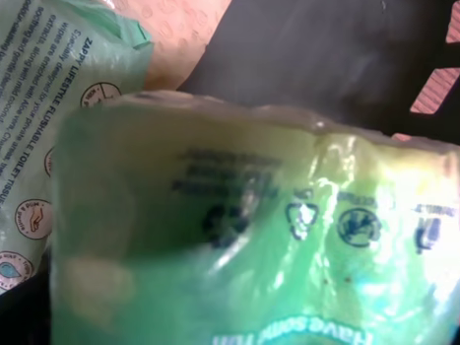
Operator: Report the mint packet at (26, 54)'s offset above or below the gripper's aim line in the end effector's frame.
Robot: Up by 6.3 centimetres.
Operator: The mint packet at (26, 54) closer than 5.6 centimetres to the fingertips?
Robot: No.
